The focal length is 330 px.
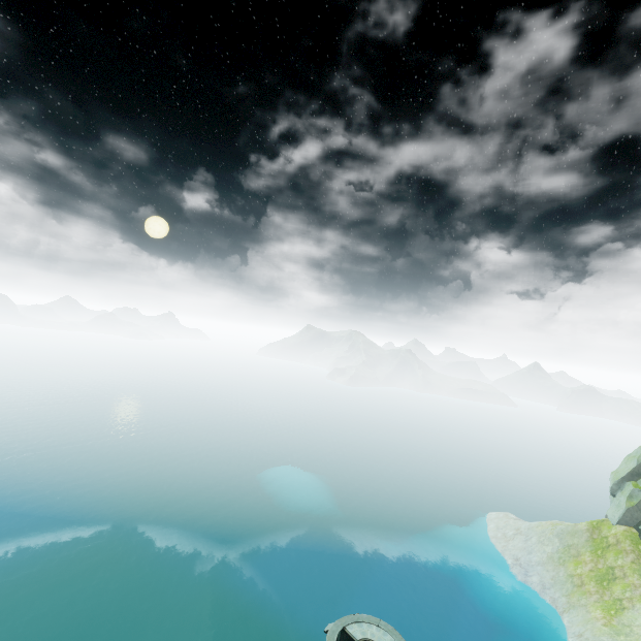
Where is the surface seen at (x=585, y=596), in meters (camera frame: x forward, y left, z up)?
(53.06, -42.25, -44.06)

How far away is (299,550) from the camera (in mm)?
73530

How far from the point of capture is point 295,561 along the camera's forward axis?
70.8m

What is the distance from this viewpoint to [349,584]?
62.4 metres

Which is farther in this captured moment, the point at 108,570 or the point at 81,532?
the point at 81,532

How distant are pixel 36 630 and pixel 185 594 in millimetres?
21167

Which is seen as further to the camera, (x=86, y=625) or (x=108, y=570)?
(x=108, y=570)

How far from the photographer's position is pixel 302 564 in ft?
230

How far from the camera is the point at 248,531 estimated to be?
7837 cm

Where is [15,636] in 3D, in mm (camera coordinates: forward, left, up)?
(50175, 45994, -47836)

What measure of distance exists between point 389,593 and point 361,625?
43.8 m

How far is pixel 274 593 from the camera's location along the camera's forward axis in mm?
60543

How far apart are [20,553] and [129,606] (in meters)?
25.7

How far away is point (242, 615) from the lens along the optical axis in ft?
187

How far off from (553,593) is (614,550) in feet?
41.2

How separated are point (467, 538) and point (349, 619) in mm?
58509

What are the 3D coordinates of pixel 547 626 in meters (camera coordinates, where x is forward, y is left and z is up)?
(52.42, -35.71, -48.22)

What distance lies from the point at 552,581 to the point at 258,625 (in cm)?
5090

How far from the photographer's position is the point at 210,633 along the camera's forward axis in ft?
179

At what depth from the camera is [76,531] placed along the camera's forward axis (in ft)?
221

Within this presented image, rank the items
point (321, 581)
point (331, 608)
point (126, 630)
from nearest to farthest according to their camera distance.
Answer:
1. point (126, 630)
2. point (331, 608)
3. point (321, 581)

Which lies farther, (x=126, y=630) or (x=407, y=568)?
(x=407, y=568)

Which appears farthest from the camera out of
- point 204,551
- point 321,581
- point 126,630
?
point 204,551
